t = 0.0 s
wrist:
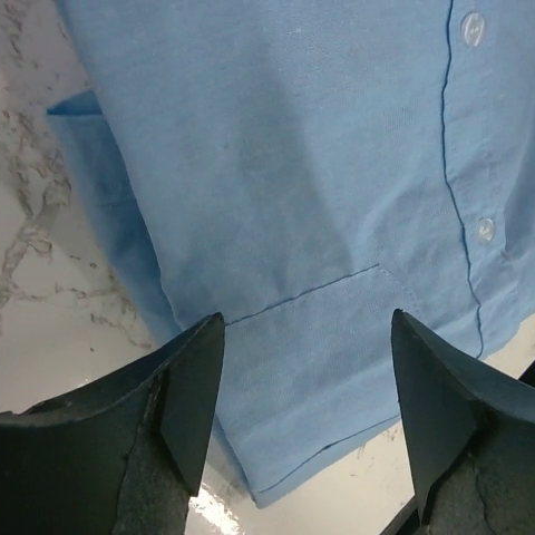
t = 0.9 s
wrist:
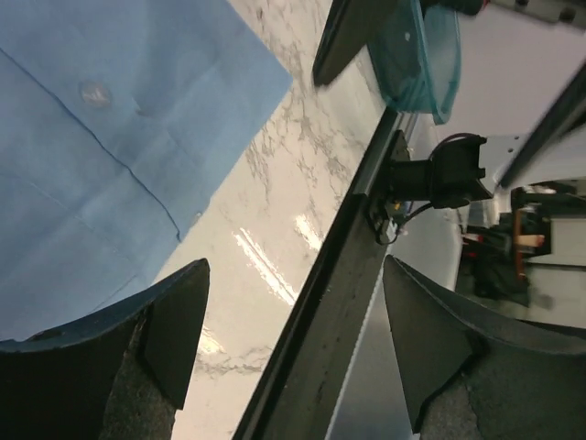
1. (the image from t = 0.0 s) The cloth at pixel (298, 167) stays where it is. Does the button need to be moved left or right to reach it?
left
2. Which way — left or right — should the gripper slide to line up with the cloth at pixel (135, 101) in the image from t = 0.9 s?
left
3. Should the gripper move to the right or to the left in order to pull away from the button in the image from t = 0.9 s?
right
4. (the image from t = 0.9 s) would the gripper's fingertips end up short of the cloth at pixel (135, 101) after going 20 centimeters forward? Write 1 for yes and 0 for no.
0
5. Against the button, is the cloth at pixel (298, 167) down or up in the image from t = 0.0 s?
down
